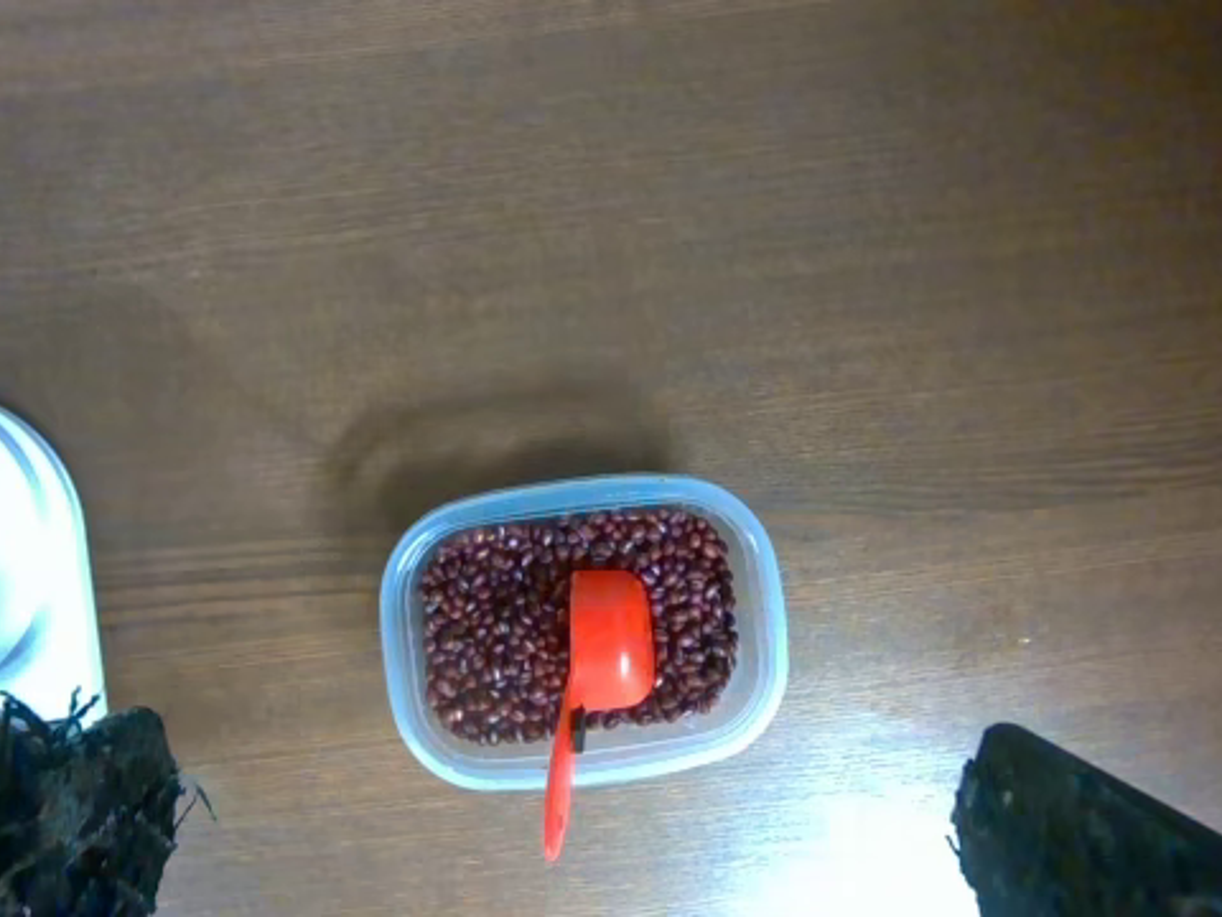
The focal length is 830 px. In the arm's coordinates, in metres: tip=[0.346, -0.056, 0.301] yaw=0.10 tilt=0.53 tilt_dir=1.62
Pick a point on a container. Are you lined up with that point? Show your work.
Container: pixel (632, 752)
Spot straight below the gripper: (562, 601)
Error right in the image ≈ 0.028 m
Error up in the image ≈ -0.059 m
Image right, in the arm's axes = (cos(yaw), sin(yaw)) = (cos(0.10), sin(0.10)) = (0.995, 0.100)
Image up, in the arm's axes = (-sin(yaw), cos(yaw)) = (-0.100, 0.995)
Move = error right · image right + error up · image up = 0.028 · (0.995, 0.100) + (-0.059) · (-0.100, 0.995) = (0.034, -0.056) m
New position = tip + move = (0.346, -0.056) + (0.034, -0.056) = (0.380, -0.112) m
Length of the move = √(0.034² + (-0.056)²) = 0.066 m
Lined up (within 0.02 m)? 0.066 ≥ 0.02, so no
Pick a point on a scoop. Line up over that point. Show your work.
Scoop: pixel (612, 620)
Spot straight below the gripper: (562, 601)
Error right in the image ≈ 0.020 m
Error up in the image ≈ -0.006 m
Image right, in the arm's axes = (cos(yaw), sin(yaw)) = (cos(0.10), sin(0.10)) = (0.995, 0.100)
Image up, in the arm's axes = (-sin(yaw), cos(yaw)) = (-0.100, 0.995)
Move = error right · image right + error up · image up = 0.020 · (0.995, 0.100) + (-0.006) · (-0.100, 0.995) = (0.021, -0.004) m
New position = tip + move = (0.346, -0.056) + (0.021, -0.004) = (0.367, -0.060) m
Length of the move = √(0.021² + (-0.004)²) = 0.021 m
Lined up to begin with (within 0.02 m)? 0.021 ≥ 0.02, so no
